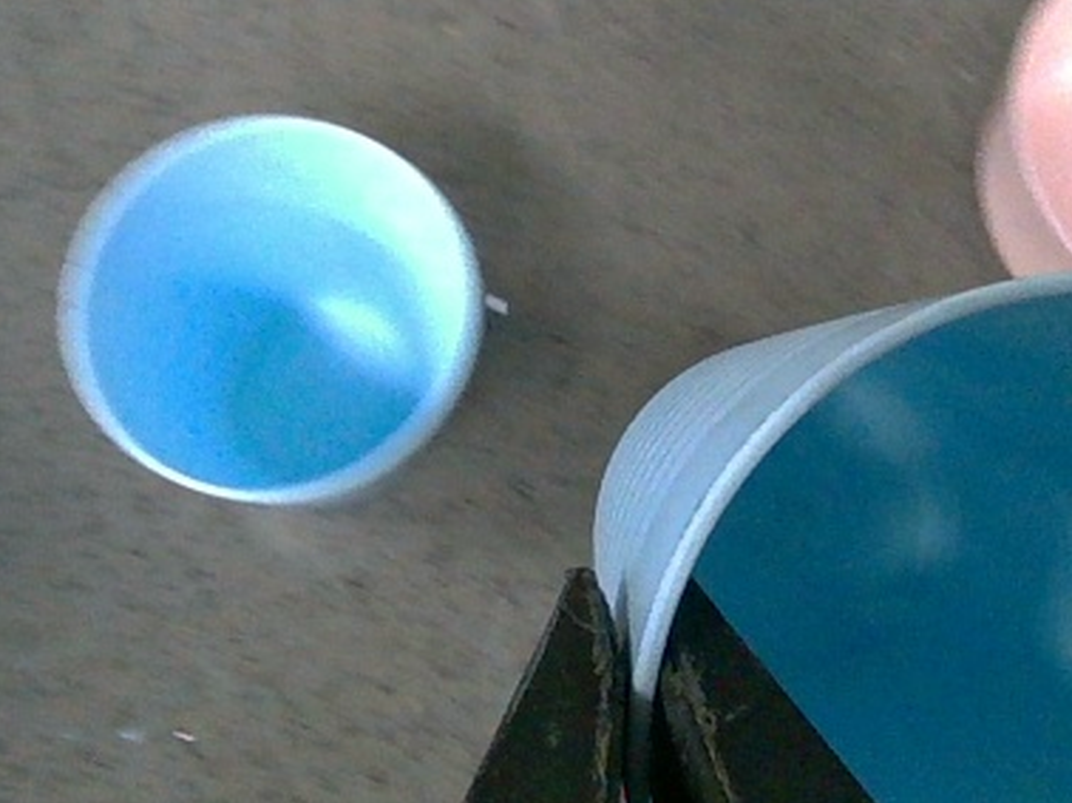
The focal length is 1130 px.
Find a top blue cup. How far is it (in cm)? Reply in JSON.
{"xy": [270, 288], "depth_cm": 27.3}
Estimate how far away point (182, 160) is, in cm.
21.8
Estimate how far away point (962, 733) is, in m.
0.151
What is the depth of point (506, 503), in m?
0.286
